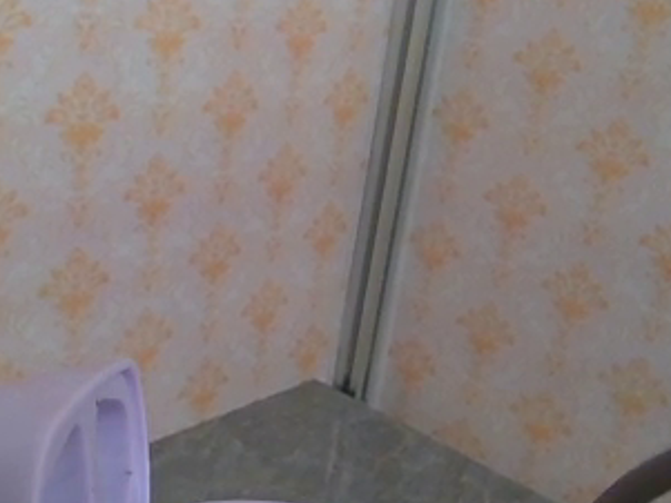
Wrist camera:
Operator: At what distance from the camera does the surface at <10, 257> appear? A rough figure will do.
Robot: 573 mm
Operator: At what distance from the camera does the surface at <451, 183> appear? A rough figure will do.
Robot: 837 mm
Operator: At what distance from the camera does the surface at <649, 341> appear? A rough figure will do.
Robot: 745 mm
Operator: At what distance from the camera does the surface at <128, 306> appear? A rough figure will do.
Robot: 671 mm
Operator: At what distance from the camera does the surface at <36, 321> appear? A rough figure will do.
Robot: 605 mm
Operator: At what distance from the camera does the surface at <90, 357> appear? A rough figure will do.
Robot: 653 mm
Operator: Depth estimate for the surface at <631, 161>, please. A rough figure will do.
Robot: 733 mm
